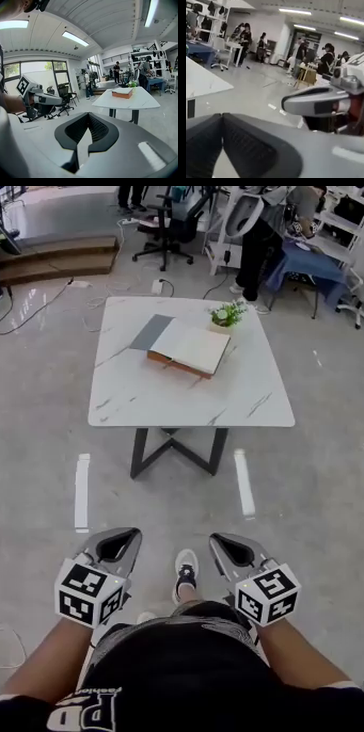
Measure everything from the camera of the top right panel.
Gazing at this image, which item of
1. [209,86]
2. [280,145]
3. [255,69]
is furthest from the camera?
[255,69]

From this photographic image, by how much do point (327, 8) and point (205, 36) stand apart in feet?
15.17

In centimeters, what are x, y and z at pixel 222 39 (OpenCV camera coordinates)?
(-146.3, -145.0, 326.3)

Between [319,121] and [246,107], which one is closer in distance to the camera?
[319,121]

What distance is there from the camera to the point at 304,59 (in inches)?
206.40

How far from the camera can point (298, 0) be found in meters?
4.09

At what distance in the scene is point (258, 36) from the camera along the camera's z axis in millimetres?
5772

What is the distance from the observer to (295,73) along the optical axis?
5345 millimetres

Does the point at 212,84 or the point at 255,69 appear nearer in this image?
the point at 212,84

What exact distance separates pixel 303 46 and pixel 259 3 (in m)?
2.69

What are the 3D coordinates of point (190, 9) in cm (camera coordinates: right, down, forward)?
(-180.7, -180.4, 199.0)

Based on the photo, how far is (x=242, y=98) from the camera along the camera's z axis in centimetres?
237.3

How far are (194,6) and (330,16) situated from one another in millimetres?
5156

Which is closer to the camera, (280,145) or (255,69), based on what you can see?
(280,145)

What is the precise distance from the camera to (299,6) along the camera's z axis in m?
4.69

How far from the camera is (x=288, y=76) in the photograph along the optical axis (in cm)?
554.2

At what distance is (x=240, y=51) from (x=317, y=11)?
3.50 metres

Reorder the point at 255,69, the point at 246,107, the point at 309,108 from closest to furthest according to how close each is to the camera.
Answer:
the point at 309,108 < the point at 246,107 < the point at 255,69

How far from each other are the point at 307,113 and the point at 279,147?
6.71 inches

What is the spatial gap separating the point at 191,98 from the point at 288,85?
3.78 metres

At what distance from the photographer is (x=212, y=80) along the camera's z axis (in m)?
0.74

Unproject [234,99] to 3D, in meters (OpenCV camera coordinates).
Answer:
(-0.691, 0.210, 2.186)

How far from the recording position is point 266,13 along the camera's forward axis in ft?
18.03
